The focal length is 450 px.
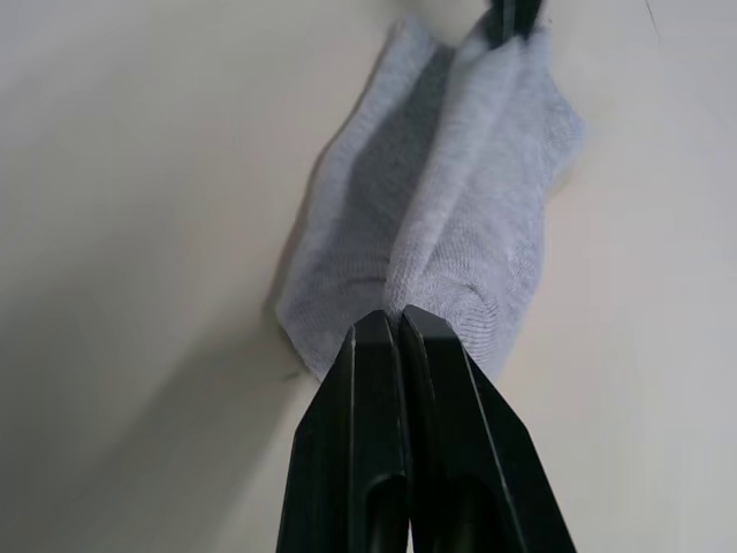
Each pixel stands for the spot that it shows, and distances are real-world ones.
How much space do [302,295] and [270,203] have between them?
0.03m

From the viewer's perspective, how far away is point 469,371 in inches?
2.73

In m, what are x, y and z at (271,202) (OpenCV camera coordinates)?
(-0.030, -0.024, 0.144)

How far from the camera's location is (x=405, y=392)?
7.2cm

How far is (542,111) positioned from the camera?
0.584 ft

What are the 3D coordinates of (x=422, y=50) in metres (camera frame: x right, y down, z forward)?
(0.024, -0.097, 0.191)

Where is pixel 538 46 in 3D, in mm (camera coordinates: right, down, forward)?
(68, -91, 176)

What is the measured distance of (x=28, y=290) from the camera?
112 millimetres

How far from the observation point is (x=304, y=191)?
149mm

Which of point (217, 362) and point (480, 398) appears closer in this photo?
point (480, 398)

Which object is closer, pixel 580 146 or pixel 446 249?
pixel 446 249

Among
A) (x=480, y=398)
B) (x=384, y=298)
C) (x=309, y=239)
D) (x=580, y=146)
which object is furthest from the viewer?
(x=580, y=146)

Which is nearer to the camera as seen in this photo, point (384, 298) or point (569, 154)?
point (384, 298)

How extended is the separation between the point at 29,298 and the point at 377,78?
0.459ft

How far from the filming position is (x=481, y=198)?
0.14m

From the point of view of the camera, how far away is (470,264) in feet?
0.41

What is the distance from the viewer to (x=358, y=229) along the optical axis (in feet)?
0.48

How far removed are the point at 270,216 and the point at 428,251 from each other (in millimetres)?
56

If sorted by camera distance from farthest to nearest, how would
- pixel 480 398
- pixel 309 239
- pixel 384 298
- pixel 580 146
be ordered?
pixel 580 146, pixel 309 239, pixel 384 298, pixel 480 398

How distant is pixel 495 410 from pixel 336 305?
2.85 inches

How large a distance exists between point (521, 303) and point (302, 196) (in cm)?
7.9

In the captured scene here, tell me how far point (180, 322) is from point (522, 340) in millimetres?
104

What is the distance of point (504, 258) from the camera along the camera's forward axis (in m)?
0.14
